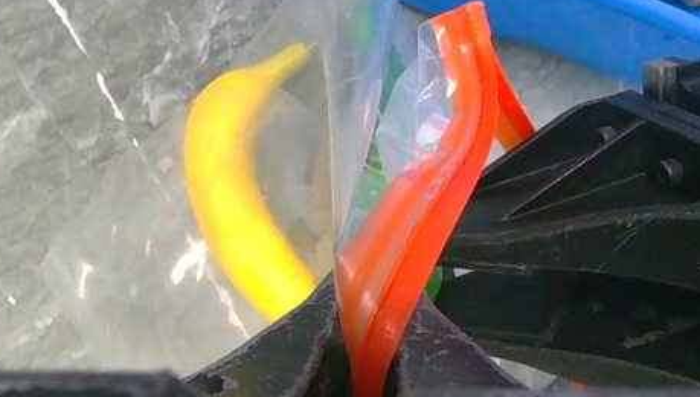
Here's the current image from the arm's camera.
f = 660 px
Which is nearest the camera out of the surface at 46,173 and the surface at 639,226? Reply in plain English.
Answer:
The surface at 639,226 is in front.
Which is nearest the camera out of the surface at 177,2 and the surface at 647,295? Reply in plain English.
Answer:
The surface at 647,295 is in front.
Which is nearest the camera out of the surface at 224,350 and the surface at 282,394? Reply in plain English.
Answer:
The surface at 282,394 is in front.
What is the distance between the camera and the surface at 208,22? Answer in inches. Reply in plain English.
Answer:
Depth: 16.3 inches.
